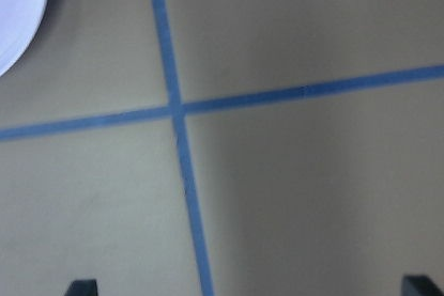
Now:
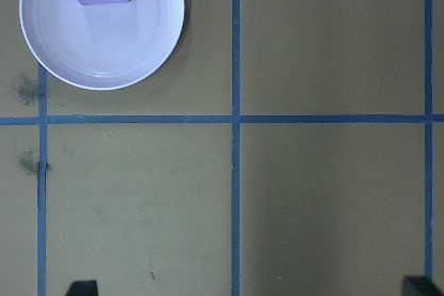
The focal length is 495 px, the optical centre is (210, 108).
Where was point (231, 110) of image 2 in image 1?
[166, 97]
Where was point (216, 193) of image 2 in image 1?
[165, 226]
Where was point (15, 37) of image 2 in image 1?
out of view
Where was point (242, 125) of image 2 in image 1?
[188, 118]
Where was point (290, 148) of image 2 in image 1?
[270, 142]
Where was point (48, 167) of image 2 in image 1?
out of view
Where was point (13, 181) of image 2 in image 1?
out of view
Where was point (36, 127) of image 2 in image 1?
out of view
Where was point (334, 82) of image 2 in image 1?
[331, 24]
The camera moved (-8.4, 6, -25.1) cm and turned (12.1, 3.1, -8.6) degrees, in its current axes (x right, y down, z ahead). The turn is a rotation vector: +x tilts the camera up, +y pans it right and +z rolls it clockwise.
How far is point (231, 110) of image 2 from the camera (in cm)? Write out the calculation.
Same point in image 1: (166, 97)
Lens distortion: small
Corrected for the turn = (166, 97) rotated by (-12.1, -3.1, 8.6) degrees = (132, 194)
Disparity in x = 132 - 231 = -99 px
Pixels from centre = 132 - 210 = -78 px
Depth = (focal length × move right - pixels from centre × move ahead) / disparity = (495 × (-8.4) - (-78) × (-25.1)) / (-99) = (-4158 - 1957.8) / (-99) = -6115.8 / (-99) = 61.8 cm
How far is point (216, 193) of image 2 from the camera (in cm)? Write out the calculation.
Same point in image 1: (165, 226)
Lens distortion: small
Corrected for the turn = (165, 226) rotated by (-12.1, -3.1, 8.6) degrees = (106, 334)
Disparity in y = 334 - 193 = 141 px
Pixels from centre = 334 - 108 = 226 px
Depth = (focal length × move down - pixels from centre × move ahead) / disparity = (495 × 6 - 226 × (-25.1)) / 141 = (2970 - (-5672.6)) / 141 = 8642.6 / 141 = 61.3 cm
